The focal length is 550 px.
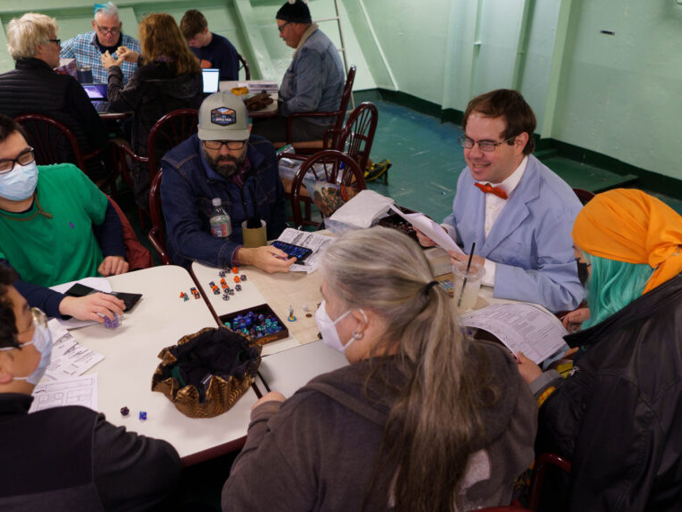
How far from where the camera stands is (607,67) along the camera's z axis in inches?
183

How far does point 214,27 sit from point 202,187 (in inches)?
198

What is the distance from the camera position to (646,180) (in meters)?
4.60

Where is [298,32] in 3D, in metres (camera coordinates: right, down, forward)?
(-0.33, -1.71, 4.27)

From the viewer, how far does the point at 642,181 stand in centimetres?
463

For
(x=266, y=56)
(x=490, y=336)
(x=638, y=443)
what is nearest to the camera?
(x=638, y=443)

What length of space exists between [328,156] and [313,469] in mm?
1943

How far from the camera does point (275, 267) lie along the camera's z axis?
194 cm

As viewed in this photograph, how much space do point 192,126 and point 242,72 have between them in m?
3.23

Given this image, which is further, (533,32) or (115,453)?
(533,32)

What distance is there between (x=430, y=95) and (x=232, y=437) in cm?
586

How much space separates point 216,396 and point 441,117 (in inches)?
222

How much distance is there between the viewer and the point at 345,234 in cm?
113

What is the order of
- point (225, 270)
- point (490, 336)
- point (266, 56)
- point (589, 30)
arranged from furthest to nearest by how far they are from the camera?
point (266, 56), point (589, 30), point (225, 270), point (490, 336)

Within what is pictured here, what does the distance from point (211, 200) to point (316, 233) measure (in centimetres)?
45

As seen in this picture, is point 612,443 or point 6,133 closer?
point 612,443

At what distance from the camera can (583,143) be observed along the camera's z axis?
5074 millimetres

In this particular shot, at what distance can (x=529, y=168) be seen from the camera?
6.91ft

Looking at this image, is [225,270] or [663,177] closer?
[225,270]

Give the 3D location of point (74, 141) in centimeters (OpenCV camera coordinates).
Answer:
(-157, -67, 317)

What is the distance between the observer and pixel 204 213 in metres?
2.25

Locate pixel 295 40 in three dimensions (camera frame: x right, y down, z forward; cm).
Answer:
(-36, -168, 435)

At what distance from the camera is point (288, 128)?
4141mm
